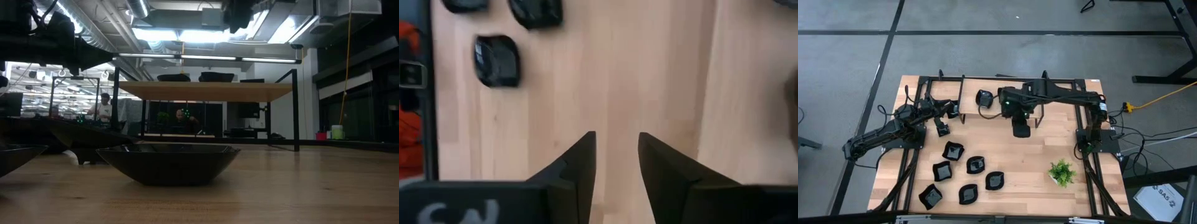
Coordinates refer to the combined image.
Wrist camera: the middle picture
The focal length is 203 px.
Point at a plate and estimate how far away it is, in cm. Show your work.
Location: (497, 59)
Edges: (497, 35), (497, 86)
Apparent size = 86 − 35 = 51 px
Actual size ≈ 8.4 cm
Depth = focal length × actual size / apparent size = 203 × 8.4 / 51 = 33.4 cm
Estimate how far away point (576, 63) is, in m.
0.344
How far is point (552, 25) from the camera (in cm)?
33.4
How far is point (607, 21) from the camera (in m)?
0.332
